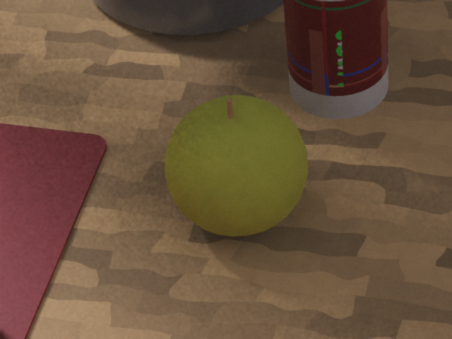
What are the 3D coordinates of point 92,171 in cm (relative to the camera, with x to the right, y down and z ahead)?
(-6.3, 0.1, 78.7)

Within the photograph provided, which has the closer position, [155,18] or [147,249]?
[147,249]

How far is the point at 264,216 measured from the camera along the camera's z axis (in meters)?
0.72

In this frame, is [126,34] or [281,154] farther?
[126,34]

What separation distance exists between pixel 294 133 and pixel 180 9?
0.449 feet

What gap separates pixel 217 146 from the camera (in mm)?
714

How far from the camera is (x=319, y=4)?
754 mm

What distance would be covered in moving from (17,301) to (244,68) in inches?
7.08

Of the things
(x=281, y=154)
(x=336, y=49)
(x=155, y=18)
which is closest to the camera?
(x=281, y=154)

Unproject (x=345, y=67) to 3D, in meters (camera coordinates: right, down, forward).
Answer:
(0.056, -0.048, 0.779)

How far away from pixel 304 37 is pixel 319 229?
92mm

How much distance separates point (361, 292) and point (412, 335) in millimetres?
32

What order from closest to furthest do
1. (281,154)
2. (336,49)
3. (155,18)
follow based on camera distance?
(281,154) → (336,49) → (155,18)

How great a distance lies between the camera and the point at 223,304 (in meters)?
0.72

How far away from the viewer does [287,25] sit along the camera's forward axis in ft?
2.56

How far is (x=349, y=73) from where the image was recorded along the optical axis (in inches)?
30.78

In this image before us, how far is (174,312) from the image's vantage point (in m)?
0.72

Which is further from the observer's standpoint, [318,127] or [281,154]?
[318,127]

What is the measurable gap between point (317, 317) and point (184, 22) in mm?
199

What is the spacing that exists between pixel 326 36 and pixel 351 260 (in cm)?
10.6

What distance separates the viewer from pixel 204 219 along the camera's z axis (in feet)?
2.38

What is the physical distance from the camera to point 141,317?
2.371ft

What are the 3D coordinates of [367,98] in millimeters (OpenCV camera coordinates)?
(68, -34, 798)
